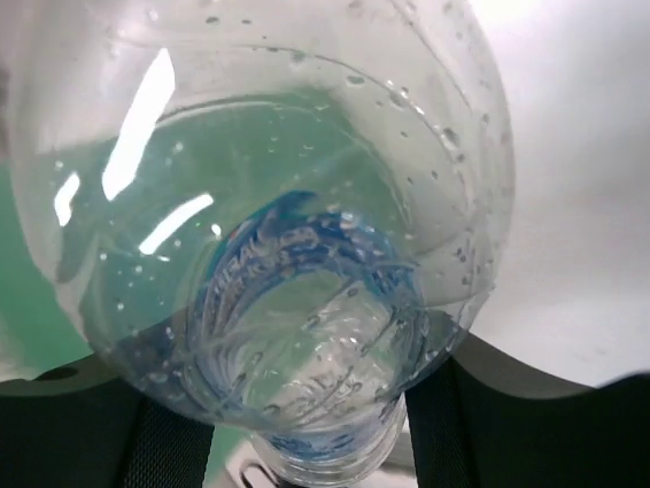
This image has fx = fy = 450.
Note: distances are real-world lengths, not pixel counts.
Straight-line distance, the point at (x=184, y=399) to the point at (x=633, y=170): 30.4 cm.
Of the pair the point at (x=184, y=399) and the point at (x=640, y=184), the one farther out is the point at (x=640, y=184).
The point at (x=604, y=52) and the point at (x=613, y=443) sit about 29.8 cm from each other.
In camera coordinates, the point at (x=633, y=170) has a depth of 28.1 cm.
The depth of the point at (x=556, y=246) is 33.4 cm.
